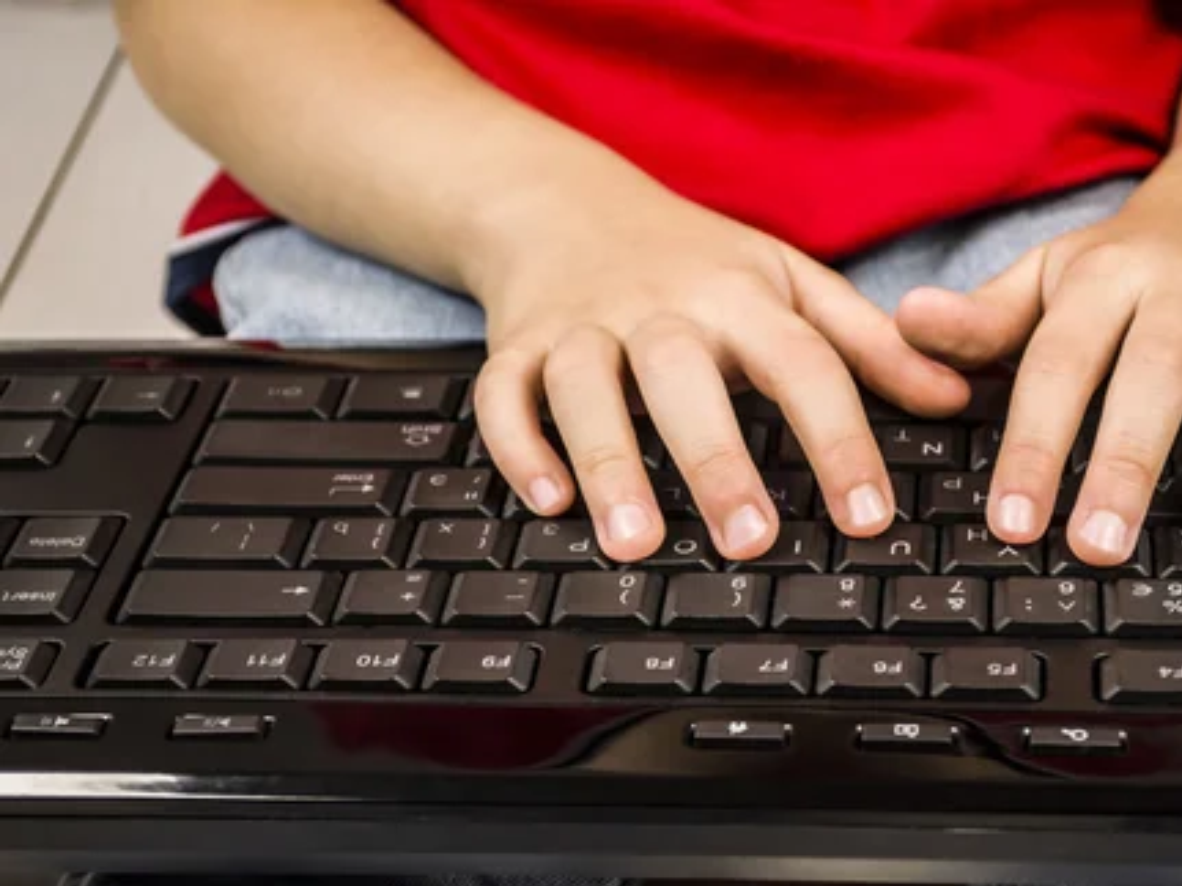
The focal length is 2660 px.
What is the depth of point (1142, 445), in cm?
48.5
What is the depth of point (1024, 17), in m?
0.62
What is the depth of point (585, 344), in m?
0.52
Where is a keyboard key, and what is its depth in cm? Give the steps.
Pixel: (330, 443)
Opposite edges: (201, 443), (459, 443)
Apparent span = 459 - 201 = 258 px
Physical span ~ 4.8 cm
Depth = focal length * physical span / apparent span = 2660 * 4.8 / 258 = 49.5 cm
